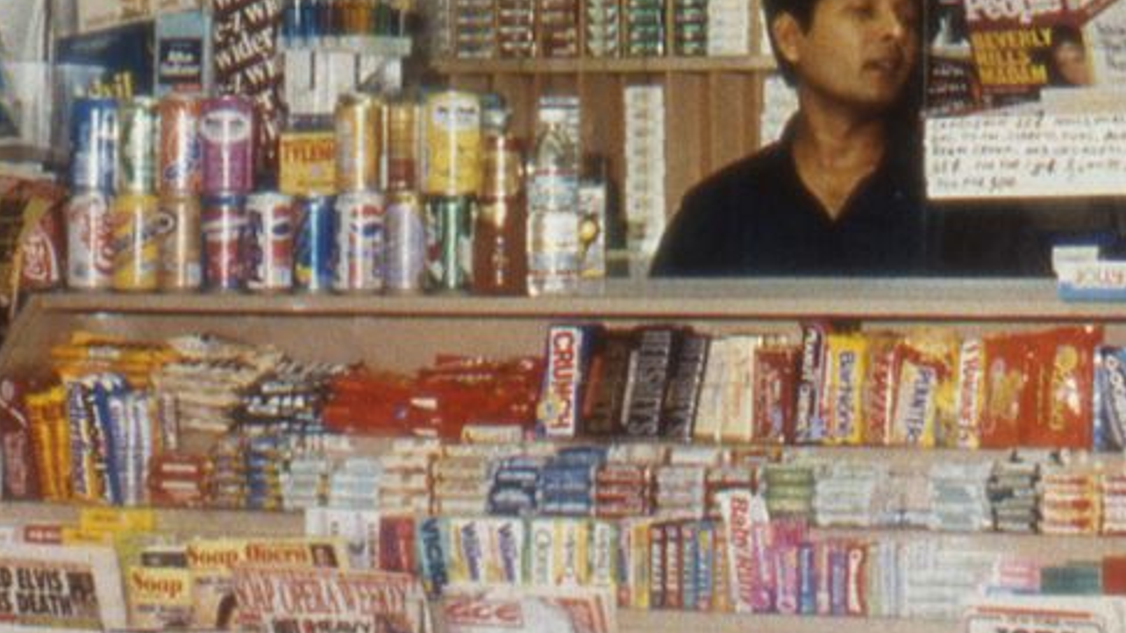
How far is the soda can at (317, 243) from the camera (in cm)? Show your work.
Edges: (317, 193), (317, 293)
Actual span ≈ 15.2 cm
Span in the image = 293 - 193 = 100 px
Focal length ≈ 4030 px
Depth = focal length × actual span / span in the image = 4030 × 15.2 / 100 = 612.6 cm
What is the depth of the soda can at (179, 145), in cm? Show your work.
Edges: (179, 92), (179, 198)
Actual span ≈ 16.4 cm
Span in the image = 198 - 92 = 106 px
Depth = focal length × actual span / span in the image = 4030 × 16.4 / 106 = 623.5 cm
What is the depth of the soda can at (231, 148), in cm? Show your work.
Edges: (228, 95), (228, 201)
Actual span ≈ 16.3 cm
Span in the image = 201 - 95 = 106 px
Depth = focal length × actual span / span in the image = 4030 × 16.3 / 106 = 619.7 cm
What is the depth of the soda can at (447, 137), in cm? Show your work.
Edges: (452, 90), (451, 198)
Actual span ≈ 16.6 cm
Span in the image = √((452 - 451)² + (198 - 90)²) = 108 px
Depth = focal length × actual span / span in the image = 4030 × 16.6 / 108 = 619.4 cm
